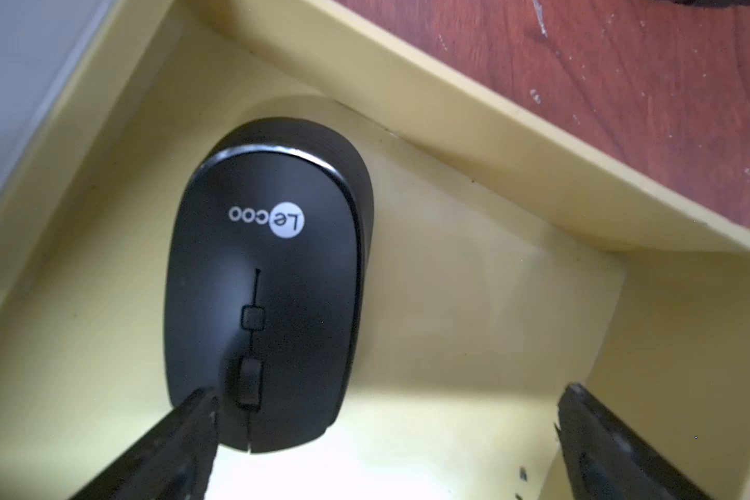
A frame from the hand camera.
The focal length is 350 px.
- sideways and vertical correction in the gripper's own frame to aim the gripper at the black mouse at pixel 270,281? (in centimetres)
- Shift 3.3 cm left and 3.0 cm up.
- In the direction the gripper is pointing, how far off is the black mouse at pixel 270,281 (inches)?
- 0.5 in.
